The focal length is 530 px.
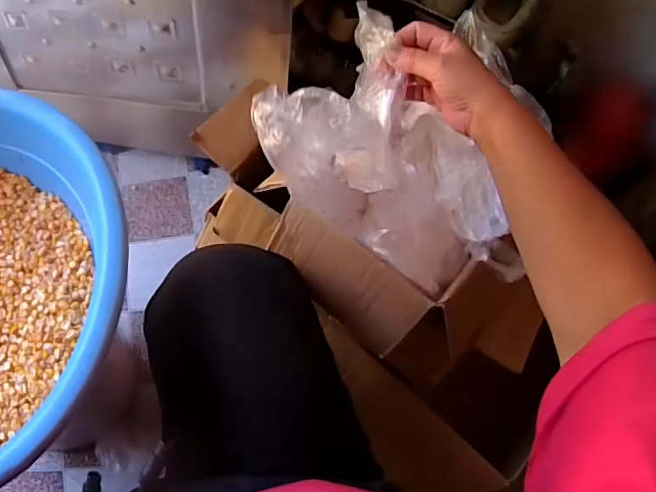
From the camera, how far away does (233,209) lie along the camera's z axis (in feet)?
2.25

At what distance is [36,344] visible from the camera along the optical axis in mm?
444

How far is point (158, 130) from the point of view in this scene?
1.08 m

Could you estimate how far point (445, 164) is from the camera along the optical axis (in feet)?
1.82

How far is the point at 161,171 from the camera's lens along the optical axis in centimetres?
103.3

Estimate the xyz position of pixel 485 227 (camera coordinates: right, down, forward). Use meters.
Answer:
(0.159, -0.016, 0.507)

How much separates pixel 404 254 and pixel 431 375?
0.624 feet

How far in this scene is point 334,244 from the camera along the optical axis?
53.3cm

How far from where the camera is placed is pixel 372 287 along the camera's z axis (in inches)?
20.68

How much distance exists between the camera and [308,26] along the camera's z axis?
3.209 feet

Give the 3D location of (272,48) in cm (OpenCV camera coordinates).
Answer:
(-7.6, -30.4, 77.0)

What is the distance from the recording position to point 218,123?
26.68 inches

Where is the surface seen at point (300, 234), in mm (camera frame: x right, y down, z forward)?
(-29, -12, 551)
